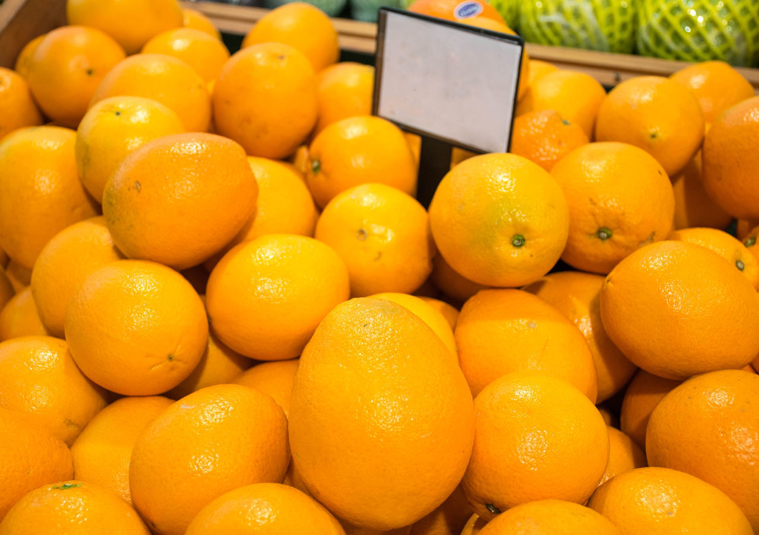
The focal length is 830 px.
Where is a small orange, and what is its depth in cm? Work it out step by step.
Position in the image: (180, 195)
Edges: (108, 228), (249, 168)
Size in pixels = √((249 - 108)² + (228 - 168)²) = 153 px
Real size ≈ 8.6 cm
Distance from the camera = focal length × real size / size in pixels = 830 × 8.6 / 153 = 46.7 cm
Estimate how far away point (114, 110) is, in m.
0.521
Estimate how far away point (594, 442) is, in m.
0.382
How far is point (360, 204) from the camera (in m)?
0.510
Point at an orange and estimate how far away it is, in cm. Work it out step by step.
Position in the image: (389, 420)
Edges: (366, 298), (392, 527)
Size in pixels = √((392 - 366)² + (527 - 298)²) = 230 px
Real size ≈ 9.9 cm
Distance from the camera = focal length × real size / size in pixels = 830 × 9.9 / 230 = 35.7 cm
